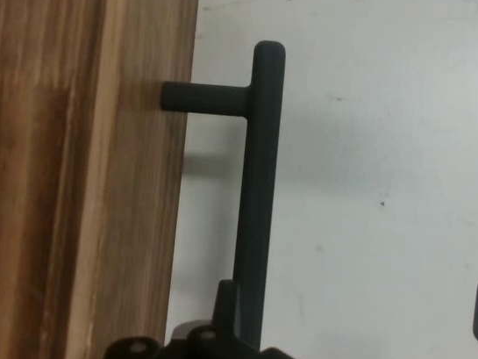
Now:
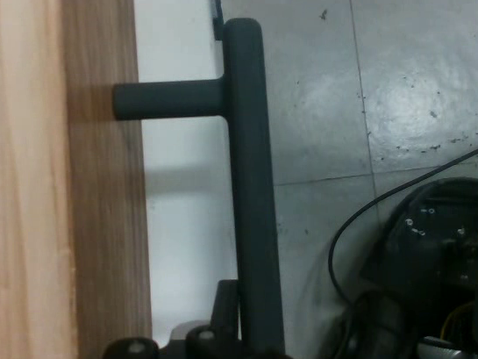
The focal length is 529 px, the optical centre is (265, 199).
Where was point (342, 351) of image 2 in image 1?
out of view
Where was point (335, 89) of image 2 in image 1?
out of view
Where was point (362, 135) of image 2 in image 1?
out of view
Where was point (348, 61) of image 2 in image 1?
out of view
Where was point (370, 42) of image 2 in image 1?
out of view
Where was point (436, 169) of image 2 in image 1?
out of view
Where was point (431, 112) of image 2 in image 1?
out of view
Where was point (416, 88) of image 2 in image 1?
out of view
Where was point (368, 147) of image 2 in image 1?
out of view
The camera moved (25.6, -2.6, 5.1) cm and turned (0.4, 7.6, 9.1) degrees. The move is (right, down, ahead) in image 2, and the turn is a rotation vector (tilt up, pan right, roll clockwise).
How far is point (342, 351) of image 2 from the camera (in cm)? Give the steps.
In image 1: out of view, so can't triangulate
Depth by eye ≈ 65.8 cm
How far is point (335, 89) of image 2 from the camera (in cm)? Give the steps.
In image 1: out of view, so can't triangulate
Depth by eye ≈ 81.6 cm
